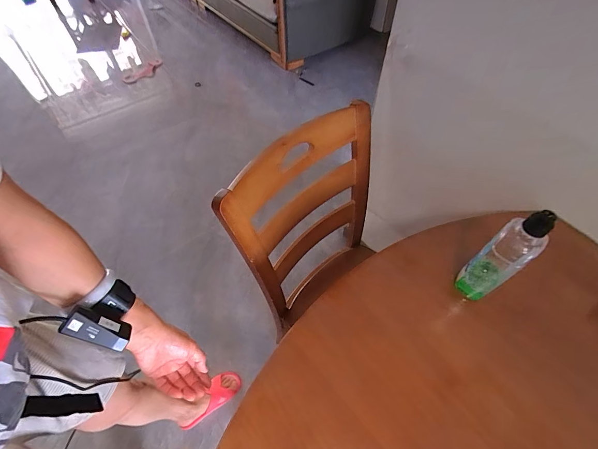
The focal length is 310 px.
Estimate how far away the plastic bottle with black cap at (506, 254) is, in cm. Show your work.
Opposite edges: (462, 295), (552, 211)
Real size ~ 19.5 cm
Size in pixels = sqrt((552 - 462)**2 + (295 - 211)**2) = 123 px
Depth = focal length * real size / size in pixels = 310 * 19.5 / 123 = 49.1 cm
